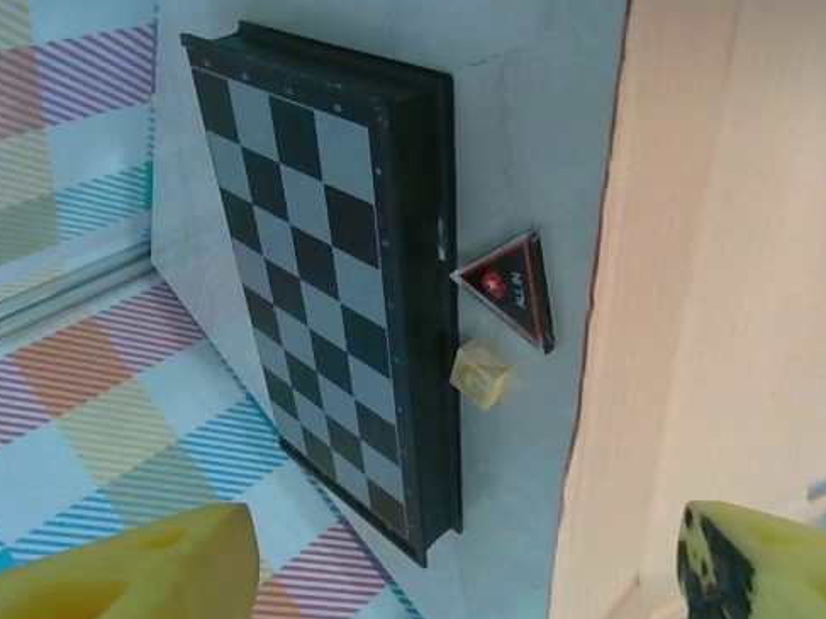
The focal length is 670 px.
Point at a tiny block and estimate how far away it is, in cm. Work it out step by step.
Pixel: (482, 372)
Edges: (456, 356), (501, 392)
Size in pixels = sqrt((501 - 456)^2 + (392 - 356)^2) = 58 px
Real size ≈ 3.3 cm
Depth = focal length * real size / size in pixels = 670 * 3.3 / 58 = 38.1 cm
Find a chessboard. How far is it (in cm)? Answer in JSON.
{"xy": [328, 284], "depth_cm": 40.1}
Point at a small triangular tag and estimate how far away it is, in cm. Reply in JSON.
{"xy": [507, 287], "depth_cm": 34.3}
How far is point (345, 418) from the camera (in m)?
0.47
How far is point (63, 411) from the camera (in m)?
0.69
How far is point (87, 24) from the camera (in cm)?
48.0
